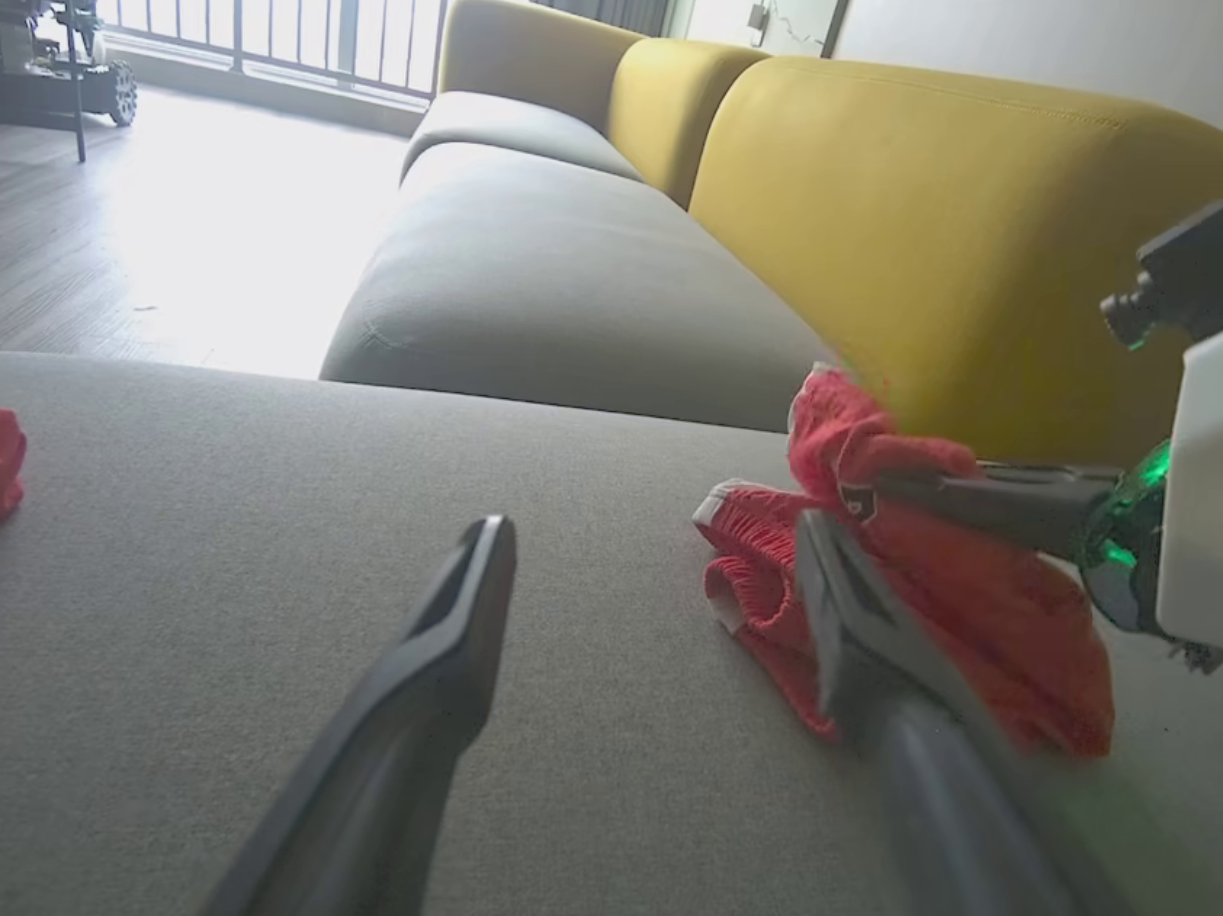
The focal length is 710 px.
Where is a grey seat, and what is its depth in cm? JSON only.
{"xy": [551, 292], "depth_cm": 71.5}
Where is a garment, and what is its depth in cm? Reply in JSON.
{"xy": [1002, 607], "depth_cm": 27.3}
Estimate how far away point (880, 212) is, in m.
0.888
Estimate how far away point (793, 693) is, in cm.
27.9
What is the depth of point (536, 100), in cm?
261.1
